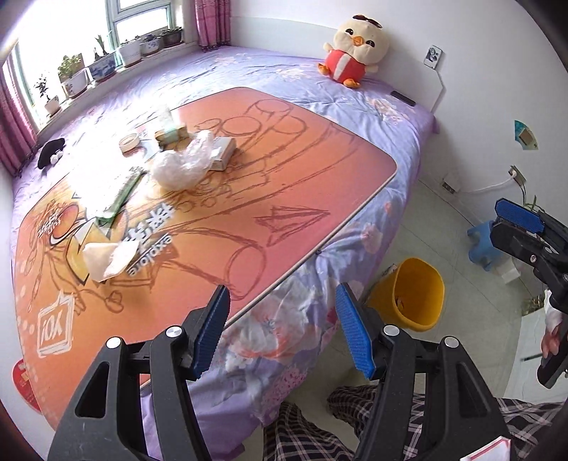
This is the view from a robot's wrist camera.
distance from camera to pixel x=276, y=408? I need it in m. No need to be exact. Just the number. 0.32
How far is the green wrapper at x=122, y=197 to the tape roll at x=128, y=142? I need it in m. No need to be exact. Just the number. 0.14
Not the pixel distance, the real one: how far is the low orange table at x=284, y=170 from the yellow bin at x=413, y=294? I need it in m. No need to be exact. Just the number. 0.75
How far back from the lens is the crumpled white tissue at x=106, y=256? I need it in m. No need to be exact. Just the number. 0.16
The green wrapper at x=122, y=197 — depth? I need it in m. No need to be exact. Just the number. 0.20
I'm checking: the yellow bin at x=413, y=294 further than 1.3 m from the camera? no
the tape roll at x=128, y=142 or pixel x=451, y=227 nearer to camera tape roll at x=128, y=142
